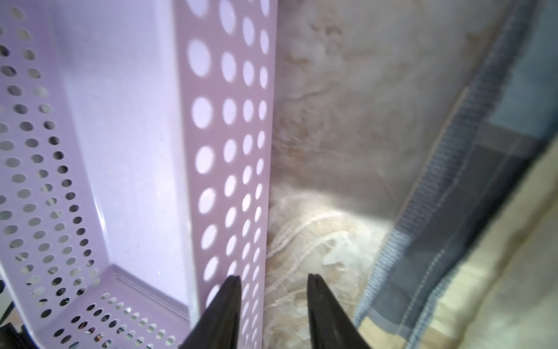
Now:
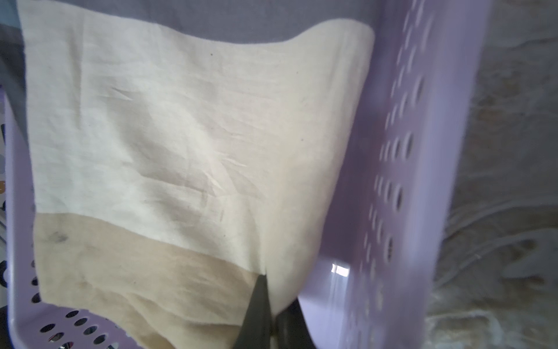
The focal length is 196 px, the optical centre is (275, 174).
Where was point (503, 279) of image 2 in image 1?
[323, 265]
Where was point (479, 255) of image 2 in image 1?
[308, 251]
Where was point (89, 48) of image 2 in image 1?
out of view
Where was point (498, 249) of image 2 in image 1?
[317, 247]
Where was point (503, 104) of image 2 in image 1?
[301, 144]
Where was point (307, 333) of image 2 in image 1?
on the gripper
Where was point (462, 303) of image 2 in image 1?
[305, 282]
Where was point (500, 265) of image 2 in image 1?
[320, 257]
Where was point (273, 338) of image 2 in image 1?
on the gripper
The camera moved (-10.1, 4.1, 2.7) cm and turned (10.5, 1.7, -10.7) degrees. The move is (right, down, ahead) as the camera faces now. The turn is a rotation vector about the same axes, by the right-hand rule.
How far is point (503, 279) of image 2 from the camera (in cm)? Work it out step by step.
Same point in image 1: (323, 265)
Lens distortion: small, but non-square pixels can throw off triangulation
Depth by eye ≈ 10.0 cm
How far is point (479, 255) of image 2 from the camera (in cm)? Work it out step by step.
Same point in image 1: (308, 251)
Lens distortion: small
With the camera's turn undone = (308, 251) rotated by (-10.5, -1.7, 10.7) degrees = (285, 301)
Parallax in x = 285 − 479 = -194 px
Pixels from centre = 285 − 275 = 10 px
Depth = (focal length × move right − pixels from centre × move ahead) / parallax = (196 × (-10.1) − 10 × 2.7) / (-194) = (-1979.6 − 27) / (-194) = -2006.6 / (-194) = 10.3 cm
